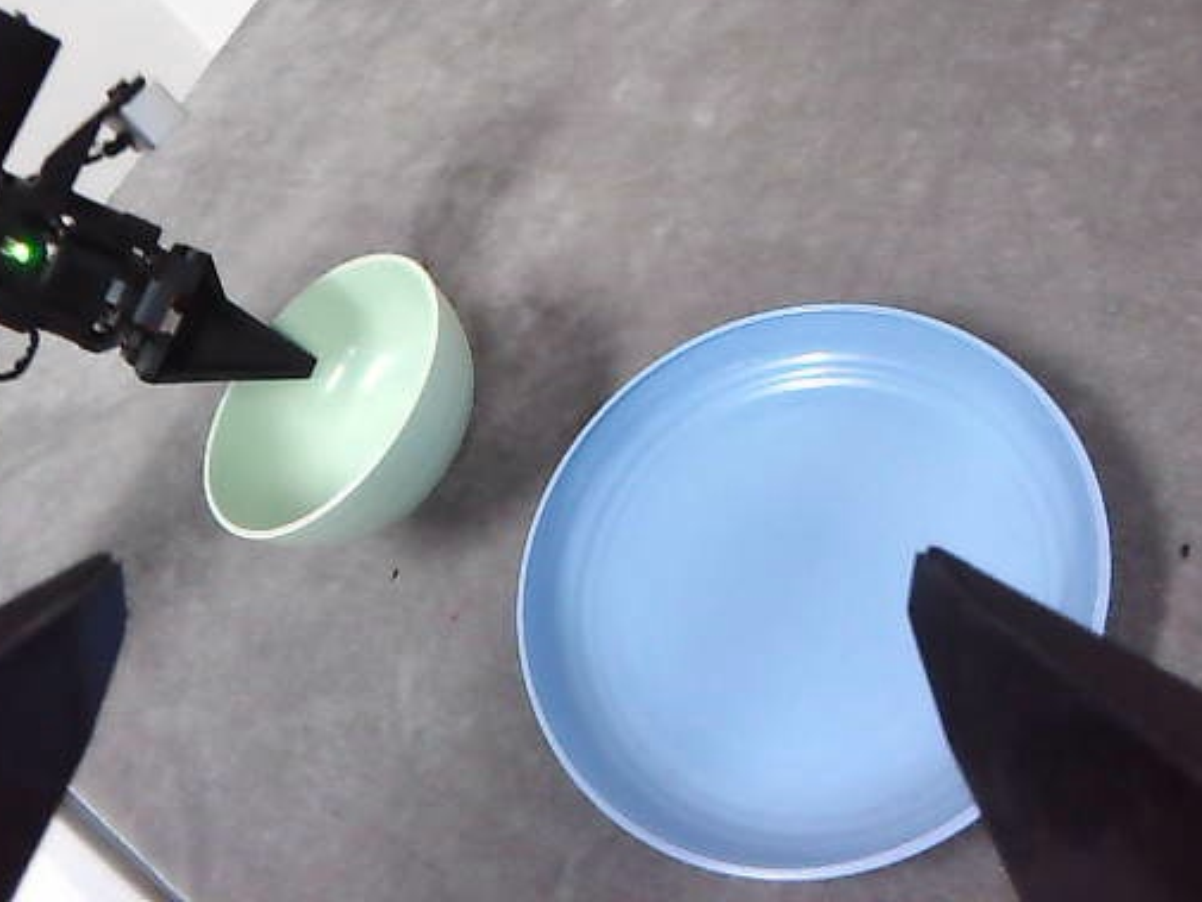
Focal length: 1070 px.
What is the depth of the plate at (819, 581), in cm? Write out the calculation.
Physical size ≈ 19.6 cm
Edges: (634, 837), (974, 337)
Size in pixels = sqrt((974 - 634)^2 + (837 - 337)^2) = 605 px
Distance from the camera = focal length * physical size / size in pixels = 1070 * 19.6 / 605 = 34.7 cm
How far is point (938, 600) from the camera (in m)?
0.114
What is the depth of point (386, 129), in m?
0.692
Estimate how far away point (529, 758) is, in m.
0.391
